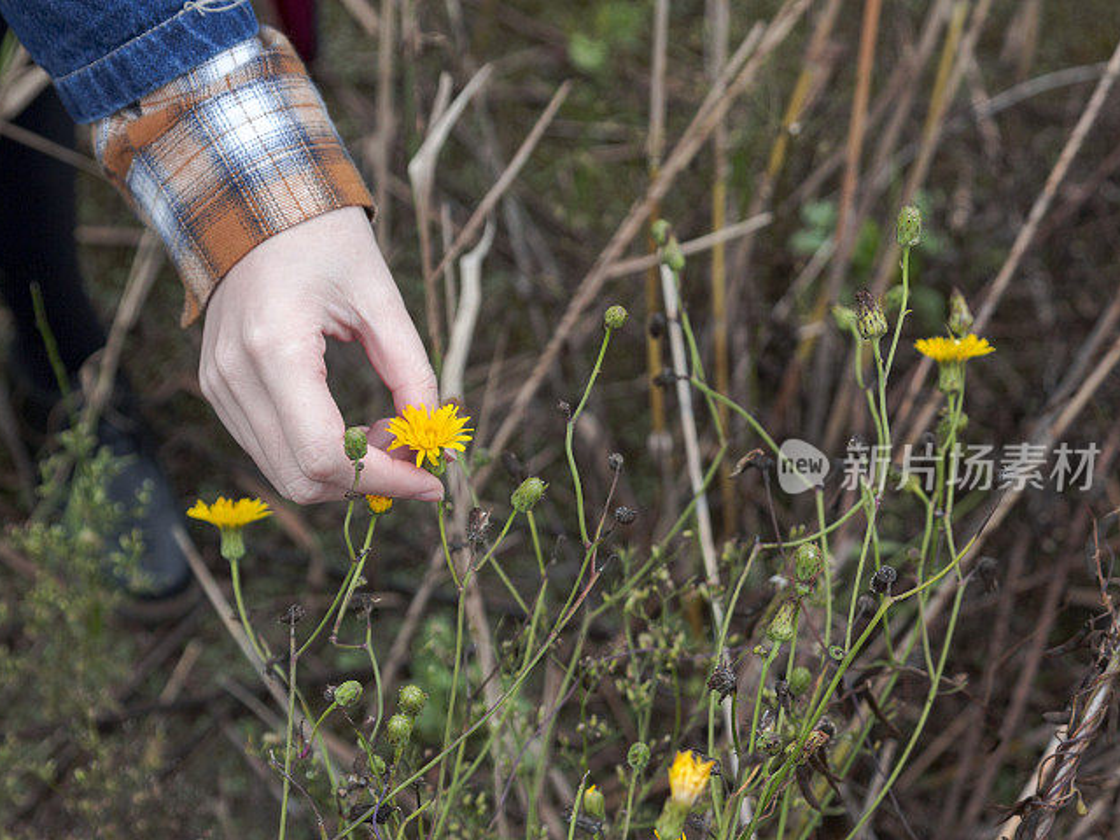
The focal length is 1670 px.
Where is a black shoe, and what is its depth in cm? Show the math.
Location: (123, 490)
Endpoints: (11, 357), (186, 609)
Apparent size = √((186 − 11)² + (609 − 357)²) = 307 px
Real size ≈ 19.9 cm
Distance from the camera = focal length × real size / apparent size = 1670 × 19.9 / 307 = 108.3 cm
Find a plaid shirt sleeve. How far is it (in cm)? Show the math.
Location: (228, 158)
Endpoints: (144, 217), (319, 98)
Apparent size = √((319 − 144)² + (217 − 98)²) = 212 px
Real size ≈ 8.7 cm
Distance from the camera = focal length × real size / apparent size = 1670 × 8.7 / 212 = 68.5 cm
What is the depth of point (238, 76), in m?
0.68
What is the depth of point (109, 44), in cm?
67.6
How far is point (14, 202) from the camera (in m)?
1.00
